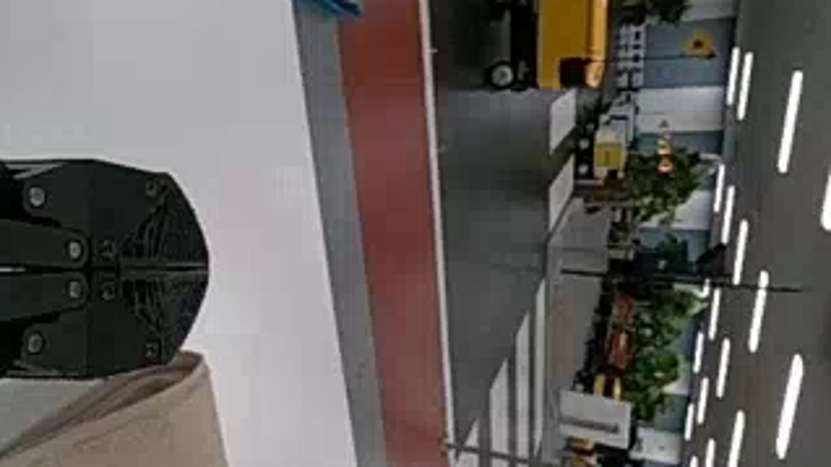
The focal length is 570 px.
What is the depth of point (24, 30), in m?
0.27
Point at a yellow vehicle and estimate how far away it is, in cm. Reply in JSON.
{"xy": [556, 3], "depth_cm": 357.2}
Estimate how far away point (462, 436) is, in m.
4.01
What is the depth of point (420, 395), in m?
3.25
